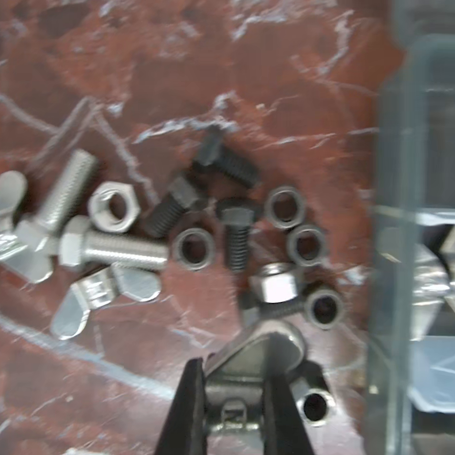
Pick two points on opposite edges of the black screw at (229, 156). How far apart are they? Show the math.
Actual size ≈ 3.0 cm
Edges: (201, 145), (257, 168)
Size in pixels = √((257 − 201)² + (168 − 145)²) = 61 px
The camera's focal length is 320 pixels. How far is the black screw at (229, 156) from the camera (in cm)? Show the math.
Depth = focal length × actual size / size in pixels = 320 × 3.0 / 61 = 15.7 cm
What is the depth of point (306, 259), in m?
0.166
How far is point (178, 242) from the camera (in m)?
0.164
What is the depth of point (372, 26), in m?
0.170
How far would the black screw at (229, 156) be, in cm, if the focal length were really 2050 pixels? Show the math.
Depth = focal length × actual size / size in pixels = 2050 × 3.0 / 61 = 100.8 cm
